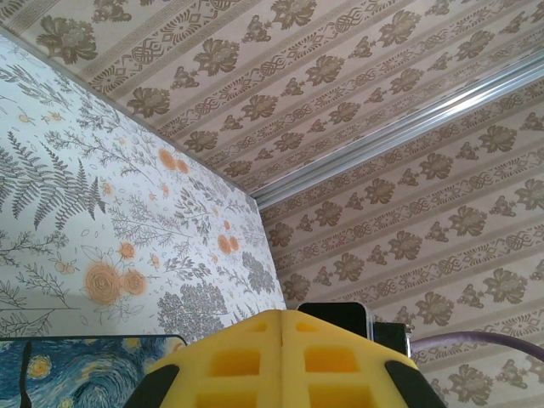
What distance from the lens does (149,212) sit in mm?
456

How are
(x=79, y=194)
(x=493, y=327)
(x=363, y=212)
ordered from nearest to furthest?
(x=79, y=194) → (x=493, y=327) → (x=363, y=212)

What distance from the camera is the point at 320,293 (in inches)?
30.56

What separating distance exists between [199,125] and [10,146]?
34.3 cm

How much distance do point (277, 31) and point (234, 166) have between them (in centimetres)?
34.0

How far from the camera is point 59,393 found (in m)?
0.192

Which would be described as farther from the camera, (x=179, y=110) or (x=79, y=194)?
(x=179, y=110)

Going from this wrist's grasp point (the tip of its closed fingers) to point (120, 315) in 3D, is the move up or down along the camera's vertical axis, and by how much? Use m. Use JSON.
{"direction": "down", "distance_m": 0.081}

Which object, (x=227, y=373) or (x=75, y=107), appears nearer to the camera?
(x=227, y=373)

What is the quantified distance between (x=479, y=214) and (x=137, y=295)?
66.7 centimetres

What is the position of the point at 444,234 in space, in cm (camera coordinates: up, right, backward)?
(-6.3, 36.2, -70.3)

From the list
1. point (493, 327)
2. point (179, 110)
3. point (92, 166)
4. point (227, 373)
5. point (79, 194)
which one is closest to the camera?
point (227, 373)

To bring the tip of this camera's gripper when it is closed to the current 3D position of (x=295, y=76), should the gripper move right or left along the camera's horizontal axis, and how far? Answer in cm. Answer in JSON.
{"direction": "right", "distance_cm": 3.4}

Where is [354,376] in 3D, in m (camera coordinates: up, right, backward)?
(-0.031, 0.014, -0.060)

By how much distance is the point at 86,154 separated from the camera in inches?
15.58

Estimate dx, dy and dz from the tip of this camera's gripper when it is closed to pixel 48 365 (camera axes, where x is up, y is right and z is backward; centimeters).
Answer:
(-6.1, -13.5, -9.9)

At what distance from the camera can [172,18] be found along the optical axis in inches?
17.11

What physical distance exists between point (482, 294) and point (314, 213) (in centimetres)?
39.6

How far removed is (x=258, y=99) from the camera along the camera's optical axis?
606 mm

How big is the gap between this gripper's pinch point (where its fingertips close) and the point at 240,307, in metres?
0.498

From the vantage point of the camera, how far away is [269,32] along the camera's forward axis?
493mm

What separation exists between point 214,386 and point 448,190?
0.777 m

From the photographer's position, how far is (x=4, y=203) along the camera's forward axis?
28.4 centimetres

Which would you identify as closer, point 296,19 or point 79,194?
point 79,194

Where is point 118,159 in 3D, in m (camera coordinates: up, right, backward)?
(0.061, -0.211, -0.444)

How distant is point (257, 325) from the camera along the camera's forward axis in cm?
8.1

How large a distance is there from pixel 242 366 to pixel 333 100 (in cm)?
65.5
